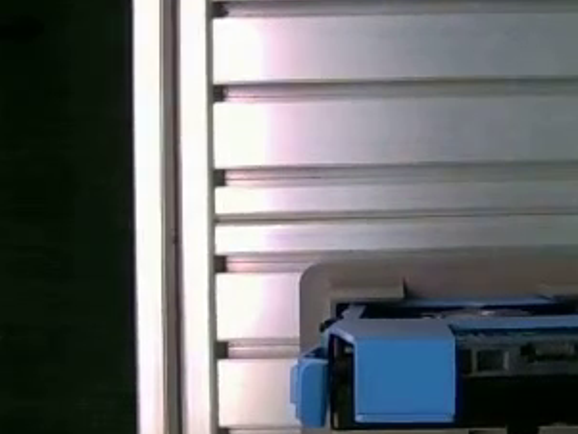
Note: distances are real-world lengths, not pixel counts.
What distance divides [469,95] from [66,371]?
1029 millimetres

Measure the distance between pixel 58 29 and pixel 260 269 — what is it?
1.01 m

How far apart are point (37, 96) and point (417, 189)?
3.370 ft

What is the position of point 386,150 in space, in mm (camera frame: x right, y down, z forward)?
(46, -31, 353)

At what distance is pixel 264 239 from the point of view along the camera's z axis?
0.36 meters

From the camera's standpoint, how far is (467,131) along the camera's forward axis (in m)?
0.35

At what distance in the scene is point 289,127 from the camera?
1.181ft

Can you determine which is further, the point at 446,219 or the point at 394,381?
the point at 446,219

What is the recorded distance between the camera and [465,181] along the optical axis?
34.7 cm

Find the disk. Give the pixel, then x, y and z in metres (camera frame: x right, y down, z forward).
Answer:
(509, 373), at (0.058, 0.041, 0.193)

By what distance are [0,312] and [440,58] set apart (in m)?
1.06

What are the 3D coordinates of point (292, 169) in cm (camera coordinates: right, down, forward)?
(0.3, -2.2, 36.0)

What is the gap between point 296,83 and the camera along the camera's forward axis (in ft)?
1.18

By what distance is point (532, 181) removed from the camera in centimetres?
34.3

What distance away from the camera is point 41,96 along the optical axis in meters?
1.26

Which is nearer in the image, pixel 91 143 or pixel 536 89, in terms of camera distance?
pixel 536 89

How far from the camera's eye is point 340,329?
0.22 metres

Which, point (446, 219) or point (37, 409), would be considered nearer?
point (446, 219)

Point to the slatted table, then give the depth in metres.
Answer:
(567, 25), 0.341 metres
